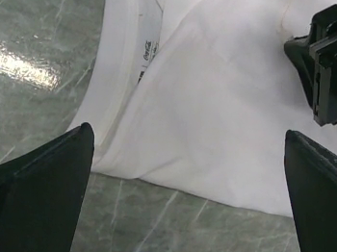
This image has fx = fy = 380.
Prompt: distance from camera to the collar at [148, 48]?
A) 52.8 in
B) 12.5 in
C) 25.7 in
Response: B)

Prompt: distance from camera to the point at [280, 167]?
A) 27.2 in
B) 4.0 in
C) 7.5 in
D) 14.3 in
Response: D)

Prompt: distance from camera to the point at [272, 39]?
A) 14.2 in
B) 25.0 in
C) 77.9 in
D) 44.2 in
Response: A)

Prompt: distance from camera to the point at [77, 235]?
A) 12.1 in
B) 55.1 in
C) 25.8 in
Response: A)

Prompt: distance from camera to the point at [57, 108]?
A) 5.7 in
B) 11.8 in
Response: B)

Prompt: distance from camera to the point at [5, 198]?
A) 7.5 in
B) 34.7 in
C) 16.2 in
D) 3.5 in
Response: D)

